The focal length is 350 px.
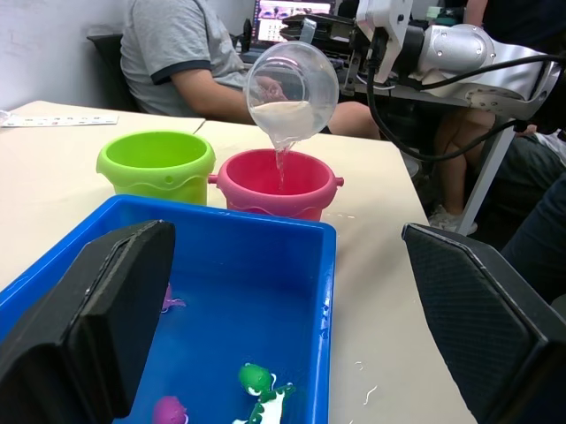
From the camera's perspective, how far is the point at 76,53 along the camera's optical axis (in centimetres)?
84.6

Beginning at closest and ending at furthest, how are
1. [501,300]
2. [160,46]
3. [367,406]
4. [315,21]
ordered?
[501,300], [367,406], [315,21], [160,46]

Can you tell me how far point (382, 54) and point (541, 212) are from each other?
63.9 centimetres

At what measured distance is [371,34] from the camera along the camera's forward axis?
0.315 m

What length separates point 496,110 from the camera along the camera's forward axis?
35.8 cm

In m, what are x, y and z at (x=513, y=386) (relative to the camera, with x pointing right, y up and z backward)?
(0.040, -0.030, -0.058)

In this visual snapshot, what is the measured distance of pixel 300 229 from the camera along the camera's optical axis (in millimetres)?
289

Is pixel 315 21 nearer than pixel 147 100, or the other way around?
pixel 315 21

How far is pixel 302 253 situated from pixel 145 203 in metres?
0.144

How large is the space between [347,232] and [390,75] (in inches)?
7.33

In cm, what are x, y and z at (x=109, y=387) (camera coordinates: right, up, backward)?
(-3.0, -3.1, -6.1)

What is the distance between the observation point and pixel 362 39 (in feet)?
1.115

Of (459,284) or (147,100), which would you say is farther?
(147,100)

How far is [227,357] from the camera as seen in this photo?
257mm

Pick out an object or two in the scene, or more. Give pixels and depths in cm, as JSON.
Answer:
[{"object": "cup", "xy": [292, 93], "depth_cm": 32.1}, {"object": "pink bucket", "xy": [275, 182], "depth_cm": 40.4}]

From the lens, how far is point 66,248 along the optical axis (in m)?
0.249

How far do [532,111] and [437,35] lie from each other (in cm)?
12.3

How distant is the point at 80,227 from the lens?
270 millimetres
